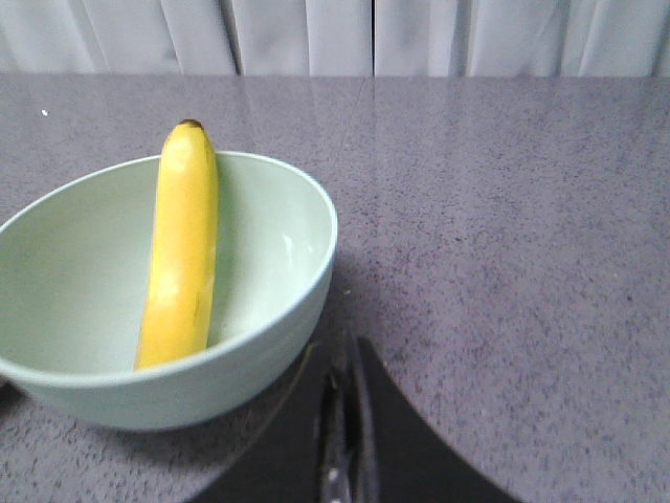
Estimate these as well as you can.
(1) Please verify whether the lens is less than 300 millimeters from the surface at (344, 143).
1) Yes
2) No
Solution: 2)
(2) The surface at (266, 376) and the surface at (69, 137): how much farther off is the second one?
1) 360 millimeters
2) 231 millimeters
Solution: 1)
(3) camera to the surface at (89, 18) longer than camera to the surface at (171, 152)?
1) Yes
2) No
Solution: 1)
(4) Could you estimate how far the surface at (313, 126) is from the camera?
1) 324 millimeters
2) 613 millimeters
Solution: 2)
(5) Camera-to-surface at (123, 243) range?
1) 363 millimeters
2) 704 millimeters
Solution: 1)
